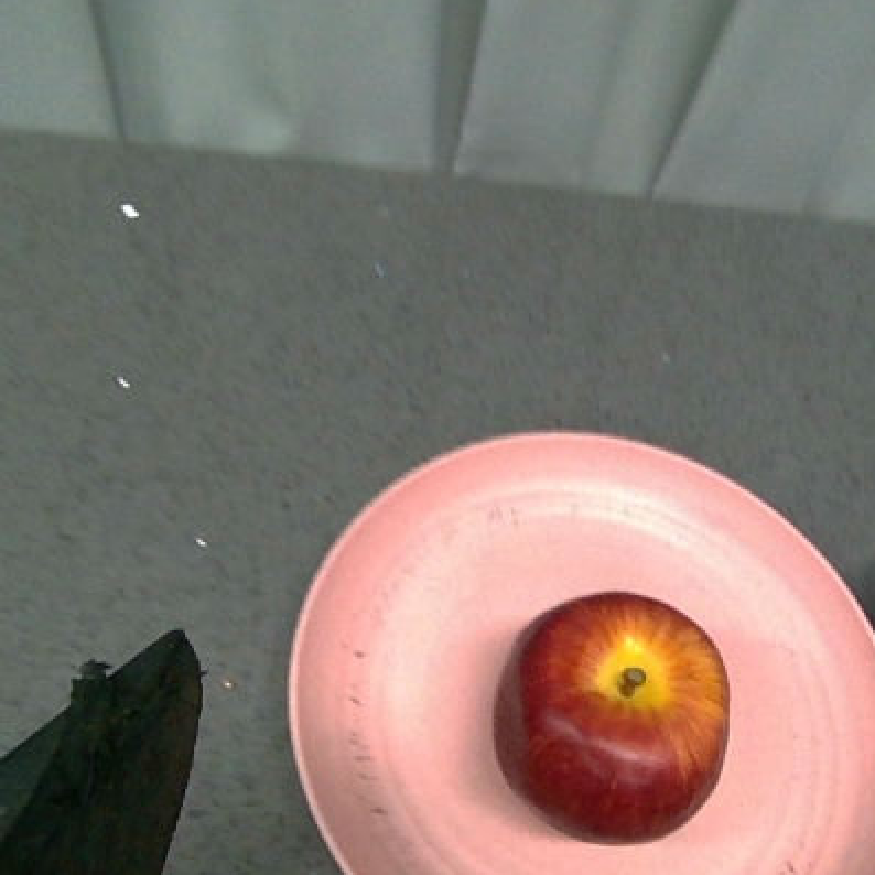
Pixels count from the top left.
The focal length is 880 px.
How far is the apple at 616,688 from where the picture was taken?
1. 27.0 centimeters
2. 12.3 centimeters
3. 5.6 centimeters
1.
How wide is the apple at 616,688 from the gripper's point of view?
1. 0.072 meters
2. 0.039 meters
1.
